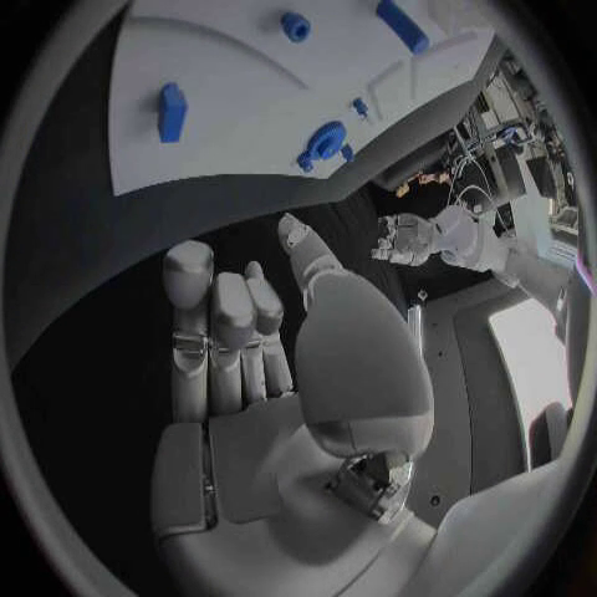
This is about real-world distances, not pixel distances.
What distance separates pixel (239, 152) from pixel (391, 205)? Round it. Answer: 2.9 meters.
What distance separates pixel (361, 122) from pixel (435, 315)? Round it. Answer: 2.8 meters.
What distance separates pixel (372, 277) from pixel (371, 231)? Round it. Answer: 0.6 meters.
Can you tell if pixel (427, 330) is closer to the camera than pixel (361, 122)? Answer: No.
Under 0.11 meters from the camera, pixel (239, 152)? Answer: No.
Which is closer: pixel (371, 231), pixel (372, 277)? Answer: Pixel (372, 277).
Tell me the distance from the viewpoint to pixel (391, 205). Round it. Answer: 2.3 meters.
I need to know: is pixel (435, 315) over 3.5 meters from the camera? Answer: No.
